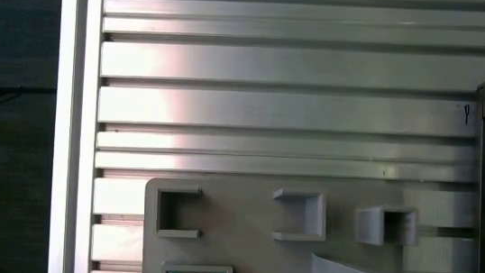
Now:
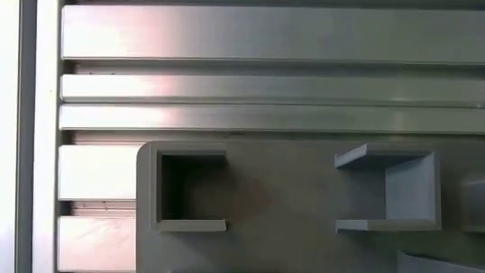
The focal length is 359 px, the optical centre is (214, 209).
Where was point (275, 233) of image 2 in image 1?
[232, 239]
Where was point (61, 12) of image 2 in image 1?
[99, 91]
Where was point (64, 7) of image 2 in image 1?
[101, 88]
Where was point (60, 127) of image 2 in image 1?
[96, 166]
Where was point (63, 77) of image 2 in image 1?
[98, 133]
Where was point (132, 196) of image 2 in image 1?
[141, 213]
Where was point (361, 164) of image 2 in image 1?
[286, 198]
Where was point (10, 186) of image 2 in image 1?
[62, 203]
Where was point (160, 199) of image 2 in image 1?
[158, 217]
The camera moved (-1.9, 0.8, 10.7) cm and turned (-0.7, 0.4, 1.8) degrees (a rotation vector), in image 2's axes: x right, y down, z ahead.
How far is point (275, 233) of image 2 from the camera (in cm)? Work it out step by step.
Same point in image 1: (232, 239)
Lens distortion: small
Corrected for the turn = (232, 239) rotated by (0.7, -0.4, -1.8) degrees = (230, 234)
Disparity in x = 230 - 275 = -45 px
Pixels from centre = 230 - 214 = 16 px
Depth = (focal length * move right - pixels from centre * move ahead) / disparity = (359 * (-1.9) - 16 * 10.7) / (-45) = (-682.1 - 171.2) / (-45) = -853.3 / (-45) = 19.0 cm
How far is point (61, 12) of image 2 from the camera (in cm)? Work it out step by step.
Same point in image 1: (99, 91)
Lens distortion: small
Corrected for the turn = (99, 91) rotated by (0.7, -0.4, -1.8) degrees = (92, 90)
Disparity in y = 90 - 12 = 78 px
Pixels from centre = 90 - 209 = -119 px
Depth = (focal length * move down - pixels from centre * move ahead) / disparity = (359 * 0.8 - (-119) * 10.7) / 78 = (287.2 - (-1273.3)) / 78 = 1560.5 / 78 = 20.0 cm
